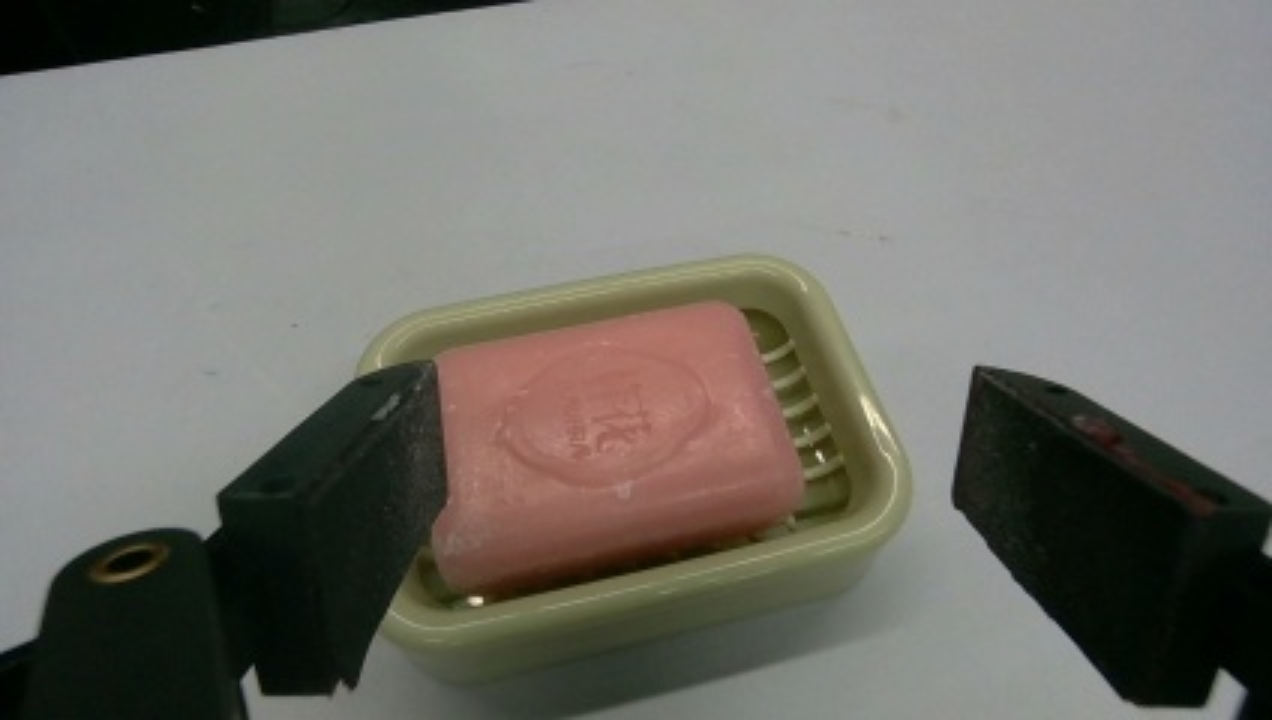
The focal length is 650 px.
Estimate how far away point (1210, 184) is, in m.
0.243
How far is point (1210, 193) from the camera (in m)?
0.240
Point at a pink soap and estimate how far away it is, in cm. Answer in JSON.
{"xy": [616, 436], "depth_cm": 13.6}
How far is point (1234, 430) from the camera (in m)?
0.187
